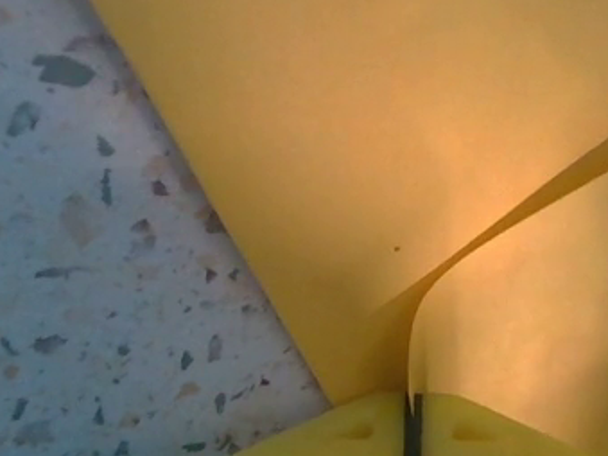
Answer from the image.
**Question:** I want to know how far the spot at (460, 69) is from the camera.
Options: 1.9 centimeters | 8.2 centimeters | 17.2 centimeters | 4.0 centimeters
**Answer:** 8.2 centimeters

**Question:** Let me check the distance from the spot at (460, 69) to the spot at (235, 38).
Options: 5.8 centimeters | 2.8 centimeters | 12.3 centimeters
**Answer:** 2.8 centimeters

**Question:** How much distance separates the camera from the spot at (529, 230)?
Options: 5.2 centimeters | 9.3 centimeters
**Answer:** 9.3 centimeters

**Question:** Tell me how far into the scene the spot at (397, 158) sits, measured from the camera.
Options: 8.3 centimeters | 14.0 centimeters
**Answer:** 8.3 centimeters

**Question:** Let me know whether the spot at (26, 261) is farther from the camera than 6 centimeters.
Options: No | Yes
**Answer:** Yes

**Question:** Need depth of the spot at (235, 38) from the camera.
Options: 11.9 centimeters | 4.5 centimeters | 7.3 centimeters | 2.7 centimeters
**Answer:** 7.3 centimeters

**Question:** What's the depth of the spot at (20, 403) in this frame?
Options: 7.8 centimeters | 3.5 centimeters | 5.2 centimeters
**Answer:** 7.8 centimeters

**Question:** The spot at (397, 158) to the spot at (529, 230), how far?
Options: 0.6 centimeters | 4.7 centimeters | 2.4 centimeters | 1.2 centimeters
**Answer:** 2.4 centimeters

